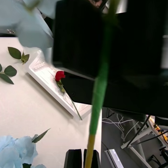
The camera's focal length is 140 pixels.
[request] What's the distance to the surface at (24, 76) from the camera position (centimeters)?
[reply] The camera is 60.5cm from the surface at (24, 76).
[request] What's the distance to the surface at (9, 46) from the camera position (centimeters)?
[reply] The camera is 66.3cm from the surface at (9, 46).
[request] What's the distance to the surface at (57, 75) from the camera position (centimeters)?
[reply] The camera is 73.8cm from the surface at (57, 75).
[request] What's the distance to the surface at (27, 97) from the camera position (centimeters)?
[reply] The camera is 52.5cm from the surface at (27, 97).
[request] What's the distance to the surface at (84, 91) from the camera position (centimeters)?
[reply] The camera is 11.0cm from the surface at (84, 91).
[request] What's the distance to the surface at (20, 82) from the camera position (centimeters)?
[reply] The camera is 55.8cm from the surface at (20, 82).
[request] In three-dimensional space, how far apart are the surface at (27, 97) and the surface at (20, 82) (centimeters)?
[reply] I'd say 8.0cm.
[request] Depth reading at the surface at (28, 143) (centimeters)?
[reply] The surface at (28, 143) sits about 27.4cm away.
